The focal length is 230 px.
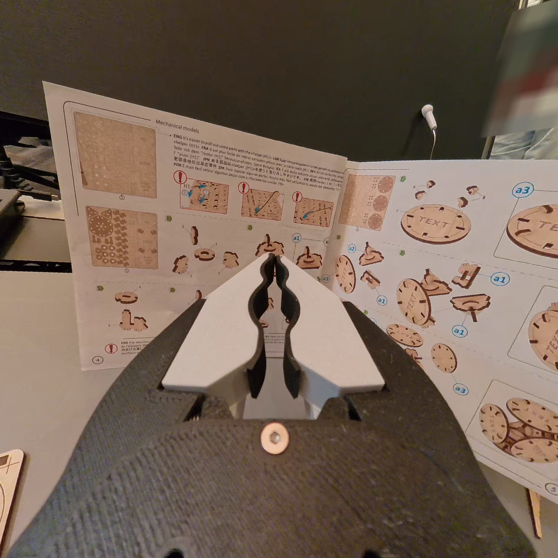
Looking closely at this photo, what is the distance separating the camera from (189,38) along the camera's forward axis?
14.2 centimetres

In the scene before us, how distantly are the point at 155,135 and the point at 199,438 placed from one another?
5.93 inches

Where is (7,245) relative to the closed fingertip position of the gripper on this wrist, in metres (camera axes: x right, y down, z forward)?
(-0.280, -0.020, 0.089)

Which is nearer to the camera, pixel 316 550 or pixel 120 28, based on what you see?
pixel 316 550

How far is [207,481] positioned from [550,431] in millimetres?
147

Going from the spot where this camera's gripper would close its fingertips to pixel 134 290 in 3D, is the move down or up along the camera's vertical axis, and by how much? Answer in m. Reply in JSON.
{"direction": "down", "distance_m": 0.022}

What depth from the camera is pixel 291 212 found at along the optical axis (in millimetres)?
170

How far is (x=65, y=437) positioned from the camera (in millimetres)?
132

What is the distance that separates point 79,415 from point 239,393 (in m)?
0.14

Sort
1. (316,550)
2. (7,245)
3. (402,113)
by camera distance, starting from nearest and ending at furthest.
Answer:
(316,550) → (402,113) → (7,245)

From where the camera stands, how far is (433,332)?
13.8 centimetres

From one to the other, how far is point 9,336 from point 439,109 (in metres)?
0.42

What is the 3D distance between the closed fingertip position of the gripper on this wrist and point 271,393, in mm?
109

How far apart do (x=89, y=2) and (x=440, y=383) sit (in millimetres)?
278

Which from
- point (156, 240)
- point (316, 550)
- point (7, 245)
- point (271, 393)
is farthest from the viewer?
point (7, 245)

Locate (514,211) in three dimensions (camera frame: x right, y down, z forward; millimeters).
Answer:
(109, -31, 108)

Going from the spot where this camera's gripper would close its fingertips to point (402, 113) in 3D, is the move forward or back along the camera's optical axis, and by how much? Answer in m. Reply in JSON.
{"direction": "forward", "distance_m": 0.068}

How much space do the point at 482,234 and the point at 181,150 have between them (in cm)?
17.0

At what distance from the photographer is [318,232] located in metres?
0.18

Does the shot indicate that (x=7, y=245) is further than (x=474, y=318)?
Yes

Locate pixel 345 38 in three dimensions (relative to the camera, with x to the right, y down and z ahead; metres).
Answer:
(0.052, -0.187, 0.182)

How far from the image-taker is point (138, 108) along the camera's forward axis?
0.412 feet

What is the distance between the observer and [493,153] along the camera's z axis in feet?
3.00

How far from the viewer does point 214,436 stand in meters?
0.05

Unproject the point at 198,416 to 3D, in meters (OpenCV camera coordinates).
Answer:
(-0.020, 0.035, 0.059)

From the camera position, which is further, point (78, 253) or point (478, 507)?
point (78, 253)

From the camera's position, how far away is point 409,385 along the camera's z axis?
65 millimetres
